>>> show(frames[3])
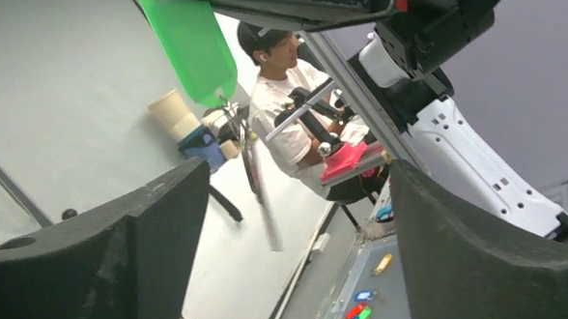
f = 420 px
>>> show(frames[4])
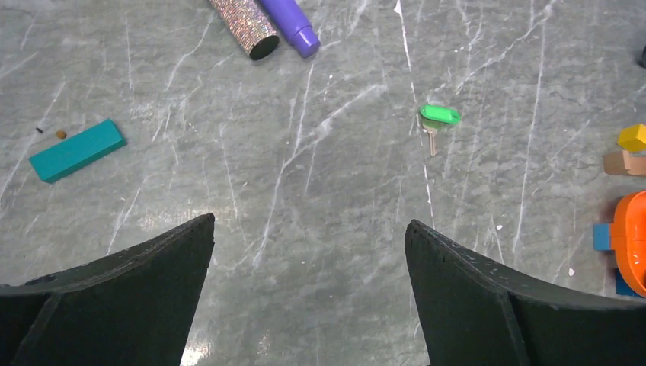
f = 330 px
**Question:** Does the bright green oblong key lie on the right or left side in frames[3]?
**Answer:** Left

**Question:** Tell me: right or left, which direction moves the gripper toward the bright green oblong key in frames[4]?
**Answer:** Right

